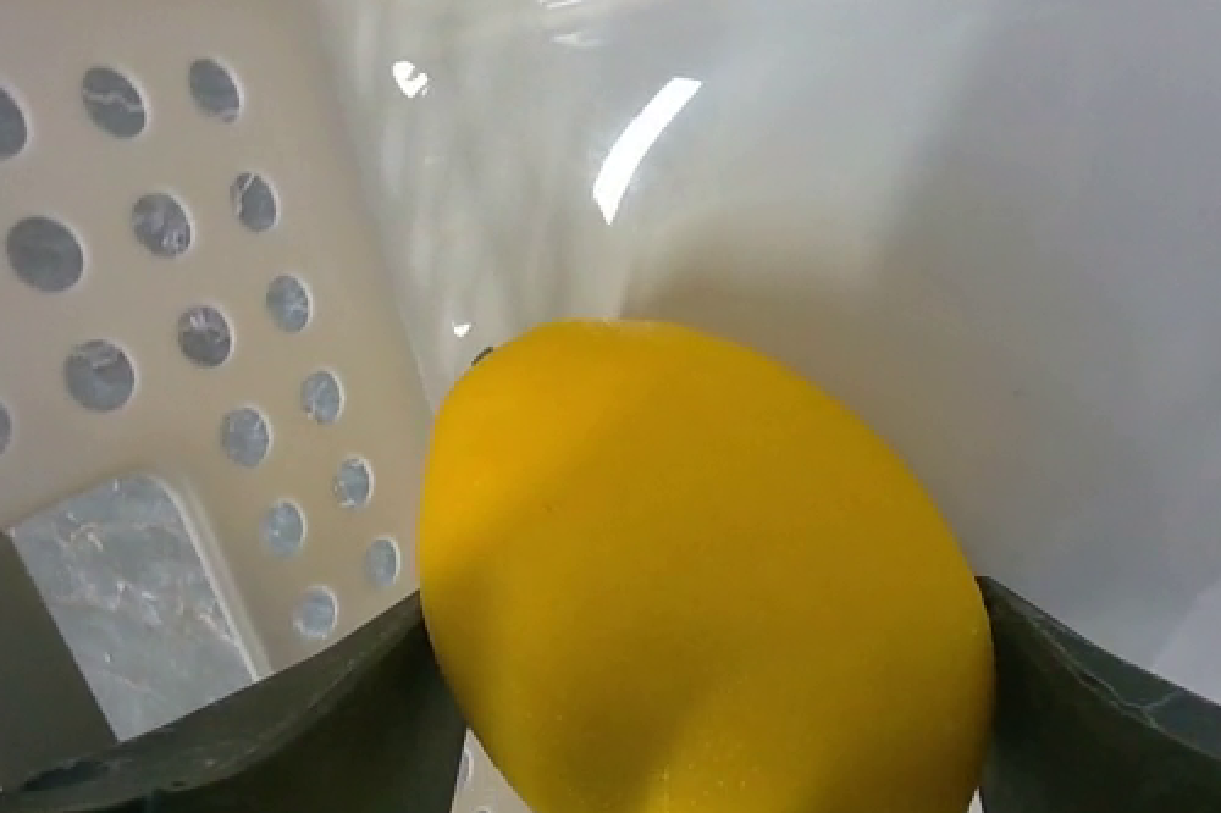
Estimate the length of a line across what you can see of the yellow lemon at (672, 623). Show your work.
True span ≈ 6.9 cm
Endpoints: (428, 623), (987, 623)
Span in pixels = 987 - 428 = 559 px
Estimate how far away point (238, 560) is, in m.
0.13
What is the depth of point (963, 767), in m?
0.12
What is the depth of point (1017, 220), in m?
0.12
